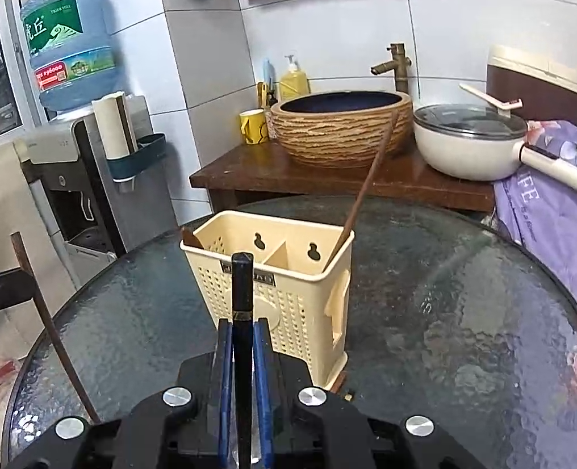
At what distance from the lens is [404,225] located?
583mm

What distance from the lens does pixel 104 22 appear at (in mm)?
794

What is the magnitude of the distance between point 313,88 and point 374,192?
579 mm

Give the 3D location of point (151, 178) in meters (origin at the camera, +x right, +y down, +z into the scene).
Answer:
(-0.425, -0.177, 1.023)

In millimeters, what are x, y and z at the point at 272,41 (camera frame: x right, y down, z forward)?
(-38, -678, 1094)

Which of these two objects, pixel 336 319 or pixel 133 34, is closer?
pixel 336 319

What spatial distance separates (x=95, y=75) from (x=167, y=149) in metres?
0.33

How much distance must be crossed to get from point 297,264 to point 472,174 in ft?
1.73

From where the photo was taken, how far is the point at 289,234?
32.1cm

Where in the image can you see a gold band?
(242, 315)

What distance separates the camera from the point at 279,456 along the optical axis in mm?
63

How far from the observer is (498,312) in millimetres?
376

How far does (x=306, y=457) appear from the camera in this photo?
0.210 ft

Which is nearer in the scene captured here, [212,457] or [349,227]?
[212,457]

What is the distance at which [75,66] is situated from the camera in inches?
29.12

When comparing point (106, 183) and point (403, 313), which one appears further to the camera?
point (106, 183)

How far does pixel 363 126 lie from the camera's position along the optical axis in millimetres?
741

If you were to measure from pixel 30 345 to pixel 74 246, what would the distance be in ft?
1.35
